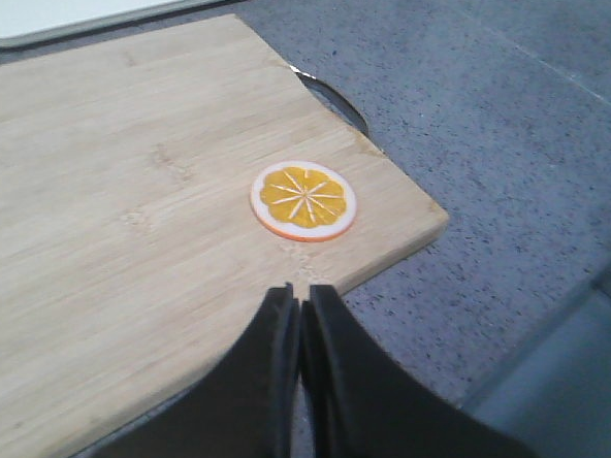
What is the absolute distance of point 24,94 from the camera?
1.001 feet

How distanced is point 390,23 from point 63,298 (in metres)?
0.354

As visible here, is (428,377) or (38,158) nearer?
(428,377)

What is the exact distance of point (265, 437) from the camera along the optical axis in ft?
0.212

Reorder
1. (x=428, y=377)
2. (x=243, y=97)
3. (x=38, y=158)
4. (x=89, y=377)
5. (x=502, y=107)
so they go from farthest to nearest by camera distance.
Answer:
(x=502, y=107), (x=243, y=97), (x=38, y=158), (x=428, y=377), (x=89, y=377)

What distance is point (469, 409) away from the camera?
0.239 meters

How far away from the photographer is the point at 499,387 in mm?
248

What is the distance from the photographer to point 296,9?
43.8 centimetres

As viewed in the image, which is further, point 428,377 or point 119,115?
point 119,115

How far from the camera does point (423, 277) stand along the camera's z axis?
0.908ft

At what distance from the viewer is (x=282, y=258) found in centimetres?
25.4

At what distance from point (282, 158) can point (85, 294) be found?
0.428 feet

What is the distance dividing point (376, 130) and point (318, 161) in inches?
2.78

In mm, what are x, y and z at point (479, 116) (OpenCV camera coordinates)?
(128, -84, 373)

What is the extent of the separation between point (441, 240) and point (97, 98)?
22.6 cm

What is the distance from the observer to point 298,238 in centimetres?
26.0

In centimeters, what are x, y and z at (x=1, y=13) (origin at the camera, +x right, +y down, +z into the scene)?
(-23.1, -16.3, 37.7)

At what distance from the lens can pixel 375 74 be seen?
1.281 ft

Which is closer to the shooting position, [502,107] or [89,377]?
[89,377]

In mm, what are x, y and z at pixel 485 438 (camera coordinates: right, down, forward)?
(22, 26, 65)

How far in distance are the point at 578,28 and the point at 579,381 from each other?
0.363 meters

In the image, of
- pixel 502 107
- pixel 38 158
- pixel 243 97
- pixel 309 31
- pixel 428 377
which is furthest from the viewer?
pixel 309 31

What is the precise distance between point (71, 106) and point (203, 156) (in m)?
0.089
